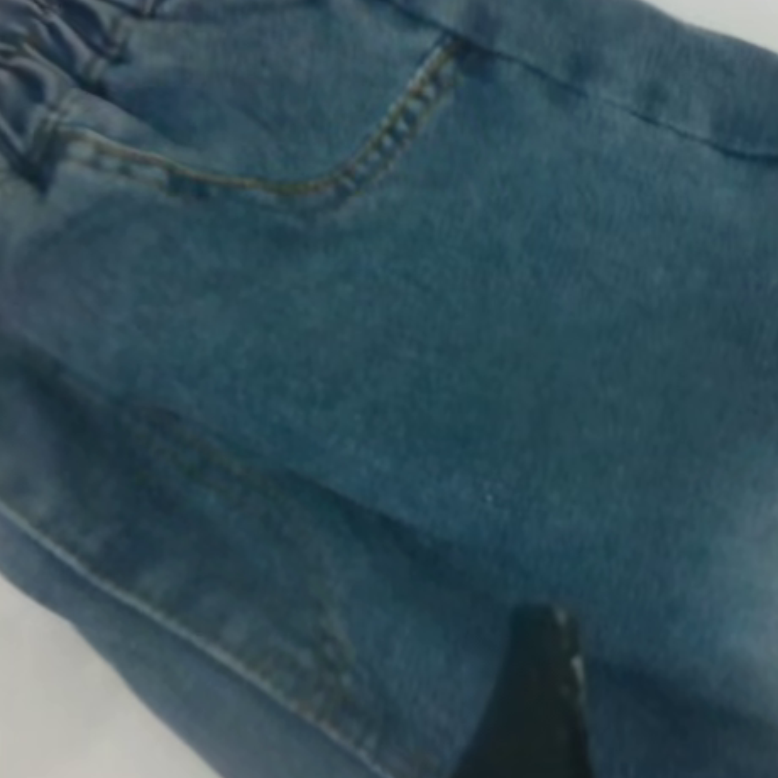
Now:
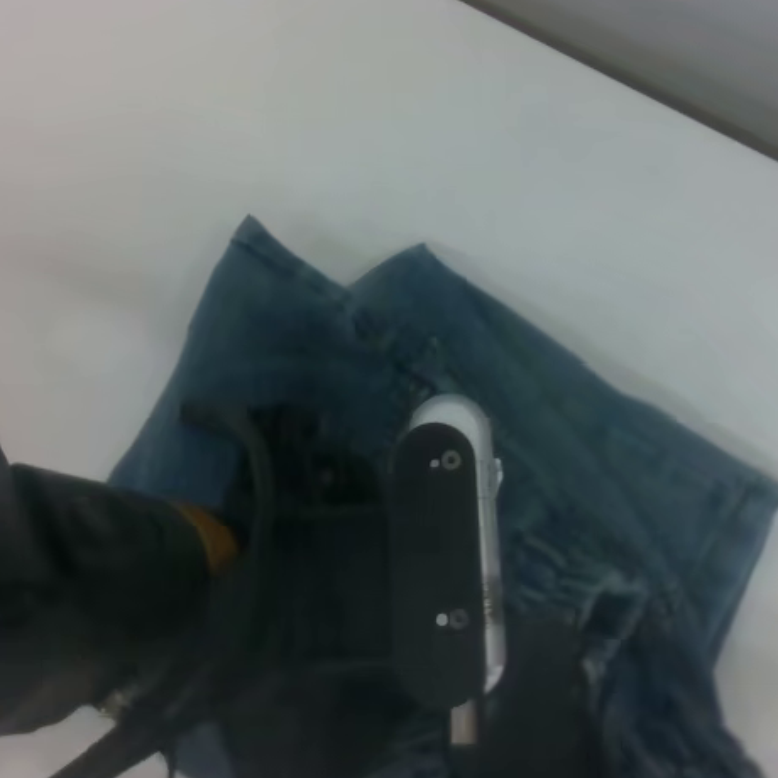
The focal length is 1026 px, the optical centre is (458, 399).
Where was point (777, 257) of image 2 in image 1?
out of view
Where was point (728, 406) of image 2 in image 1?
out of view
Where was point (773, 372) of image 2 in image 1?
out of view
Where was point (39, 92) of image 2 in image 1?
out of view
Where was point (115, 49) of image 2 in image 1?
out of view
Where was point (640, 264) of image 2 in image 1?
out of view
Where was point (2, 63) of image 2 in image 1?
out of view
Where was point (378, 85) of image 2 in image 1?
out of view
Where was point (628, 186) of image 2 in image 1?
out of view
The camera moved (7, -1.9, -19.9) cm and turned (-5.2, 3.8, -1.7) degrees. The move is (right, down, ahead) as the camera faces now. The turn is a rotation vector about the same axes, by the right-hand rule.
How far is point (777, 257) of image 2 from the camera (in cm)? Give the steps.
Match in image 1: out of view, so can't triangulate
Estimated depth ≈ 47.6 cm
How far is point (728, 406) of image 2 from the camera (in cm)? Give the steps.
Match in image 1: out of view, so can't triangulate
Estimated depth ≈ 45.7 cm
